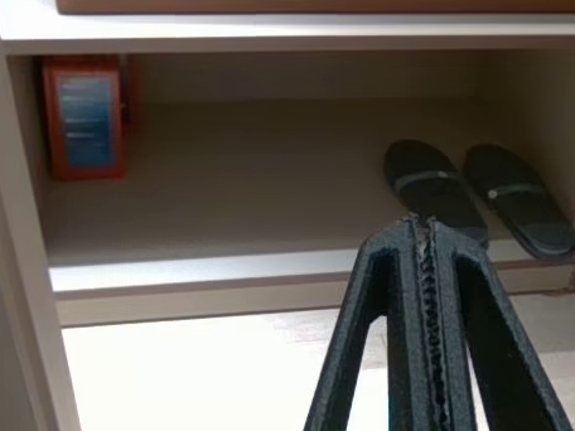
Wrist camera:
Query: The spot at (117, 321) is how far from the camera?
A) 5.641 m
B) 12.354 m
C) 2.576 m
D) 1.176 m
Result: D)
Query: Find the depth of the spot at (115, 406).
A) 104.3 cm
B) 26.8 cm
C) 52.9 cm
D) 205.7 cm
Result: A)
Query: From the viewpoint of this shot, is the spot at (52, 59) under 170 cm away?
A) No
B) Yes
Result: B)
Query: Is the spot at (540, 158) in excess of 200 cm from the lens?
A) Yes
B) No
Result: B)
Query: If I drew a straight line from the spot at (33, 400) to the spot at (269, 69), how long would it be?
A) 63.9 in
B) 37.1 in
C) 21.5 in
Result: B)
